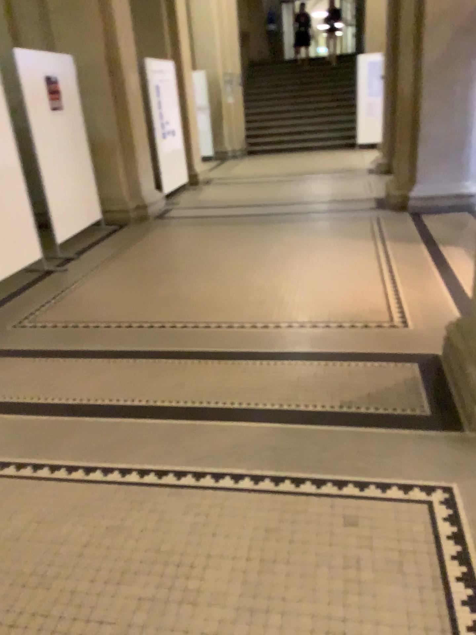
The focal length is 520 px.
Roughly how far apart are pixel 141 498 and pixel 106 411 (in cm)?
69

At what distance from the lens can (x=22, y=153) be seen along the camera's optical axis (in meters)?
4.52

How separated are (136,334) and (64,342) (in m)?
0.48

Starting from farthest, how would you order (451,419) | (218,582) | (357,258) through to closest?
(357,258)
(451,419)
(218,582)

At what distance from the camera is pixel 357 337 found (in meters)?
3.15

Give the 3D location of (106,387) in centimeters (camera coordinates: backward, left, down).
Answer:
(-283, 71, 42)

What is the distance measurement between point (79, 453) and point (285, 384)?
1.07 meters

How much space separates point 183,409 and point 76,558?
922 mm

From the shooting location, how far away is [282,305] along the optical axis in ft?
12.2

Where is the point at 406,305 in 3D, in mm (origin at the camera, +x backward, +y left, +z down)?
(-3549, -1163, -37)

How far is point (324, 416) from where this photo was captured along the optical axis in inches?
95.0

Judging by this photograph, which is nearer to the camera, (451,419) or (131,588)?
(131,588)

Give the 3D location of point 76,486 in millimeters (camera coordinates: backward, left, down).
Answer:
(-2111, 653, 716)

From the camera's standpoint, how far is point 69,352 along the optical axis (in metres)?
3.28

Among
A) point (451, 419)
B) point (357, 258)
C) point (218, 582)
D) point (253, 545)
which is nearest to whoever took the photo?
point (218, 582)

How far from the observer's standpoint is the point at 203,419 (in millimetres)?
2486

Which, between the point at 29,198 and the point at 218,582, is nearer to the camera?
the point at 218,582

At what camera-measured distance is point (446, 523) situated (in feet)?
5.75

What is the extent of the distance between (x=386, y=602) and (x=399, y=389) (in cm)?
121

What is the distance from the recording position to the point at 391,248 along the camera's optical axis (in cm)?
473

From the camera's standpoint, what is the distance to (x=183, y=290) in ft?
13.7

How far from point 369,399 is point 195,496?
39.1 inches

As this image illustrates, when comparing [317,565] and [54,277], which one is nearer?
[317,565]
